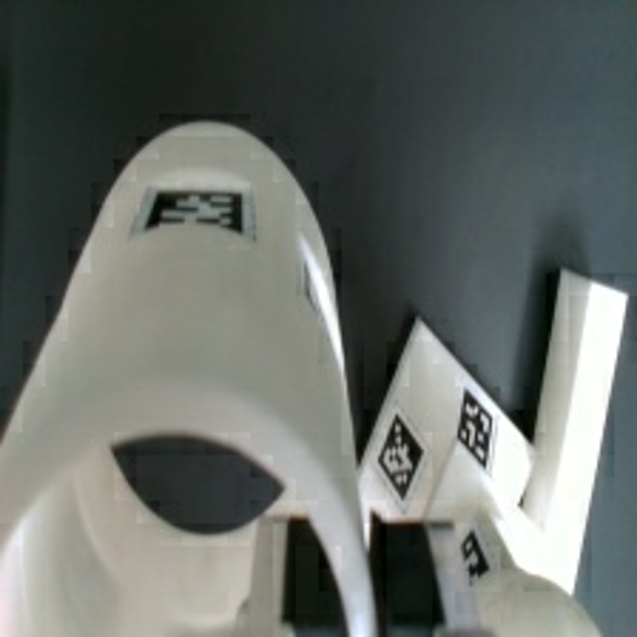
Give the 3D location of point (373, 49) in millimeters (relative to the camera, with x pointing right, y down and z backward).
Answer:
(28, -83, -252)

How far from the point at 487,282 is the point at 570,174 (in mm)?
58

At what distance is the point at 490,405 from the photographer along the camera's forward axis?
0.868 ft

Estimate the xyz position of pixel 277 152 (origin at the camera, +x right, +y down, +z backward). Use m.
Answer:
(-0.026, -0.052, -0.256)

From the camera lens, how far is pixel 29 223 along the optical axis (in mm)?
256

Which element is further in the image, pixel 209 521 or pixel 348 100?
pixel 209 521

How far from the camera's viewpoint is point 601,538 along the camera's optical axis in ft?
0.941

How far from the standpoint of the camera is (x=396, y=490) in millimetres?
266

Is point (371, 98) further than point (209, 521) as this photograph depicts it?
No

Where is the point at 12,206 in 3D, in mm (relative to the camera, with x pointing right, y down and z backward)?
(-176, -34, -255)

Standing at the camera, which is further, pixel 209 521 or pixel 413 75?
pixel 209 521

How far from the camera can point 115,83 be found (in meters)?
0.249

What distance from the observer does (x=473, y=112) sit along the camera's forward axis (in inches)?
10.09

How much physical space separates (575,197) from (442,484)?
12.3cm

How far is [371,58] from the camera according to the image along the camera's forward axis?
0.827 feet

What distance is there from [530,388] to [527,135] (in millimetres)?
85

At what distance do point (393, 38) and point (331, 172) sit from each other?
54 mm

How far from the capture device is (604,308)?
238 millimetres

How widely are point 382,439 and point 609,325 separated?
0.413ft

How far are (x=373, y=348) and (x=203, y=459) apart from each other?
110 mm

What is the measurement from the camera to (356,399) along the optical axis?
0.271m
